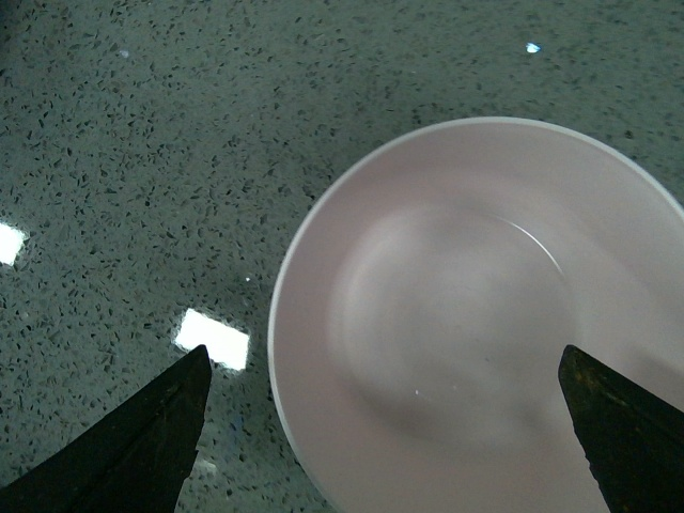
**depth from camera for the spot at column 59, row 288
No need to be exact. Reply in plain English.**
The spot at column 59, row 288 is at a depth of 16 cm.

**From the camera, how far is the spot at column 244, row 296? No need to be exact. Reply in plain English.**
The spot at column 244, row 296 sits 15 cm from the camera.

**what is distance between the spot at column 164, row 153 and the spot at column 26, row 141
No need to be exact. Reply in plain English.**
The distance of the spot at column 164, row 153 from the spot at column 26, row 141 is about 5 cm.

